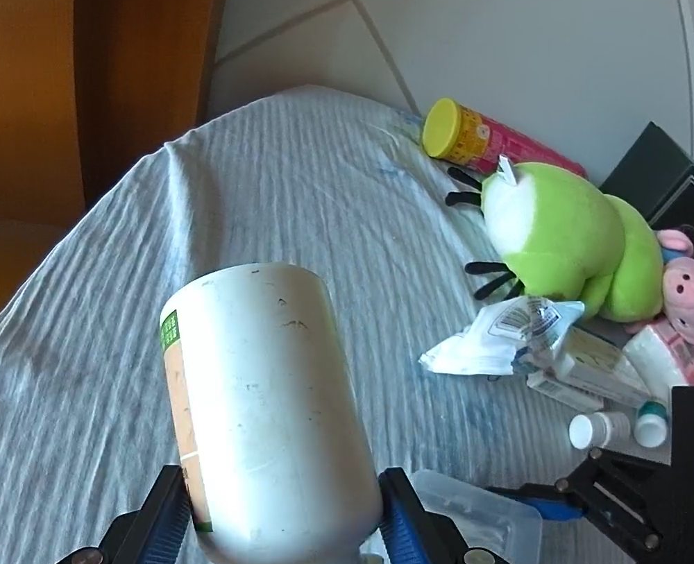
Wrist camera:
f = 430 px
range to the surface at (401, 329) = 27 cm.
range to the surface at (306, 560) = 8 cm.
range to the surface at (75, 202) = 44 cm.
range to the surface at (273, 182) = 33 cm.
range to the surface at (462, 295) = 32 cm.
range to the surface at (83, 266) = 22 cm.
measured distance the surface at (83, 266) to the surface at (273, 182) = 16 cm.
